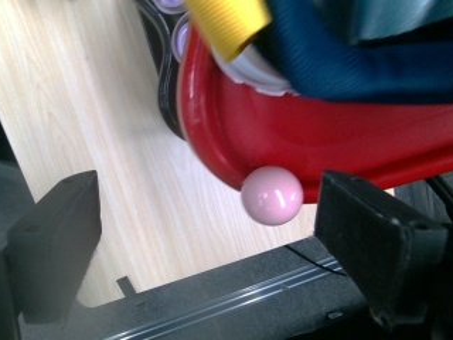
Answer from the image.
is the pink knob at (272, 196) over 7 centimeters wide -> No
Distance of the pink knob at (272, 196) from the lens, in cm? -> Roughly 15.0 centimeters
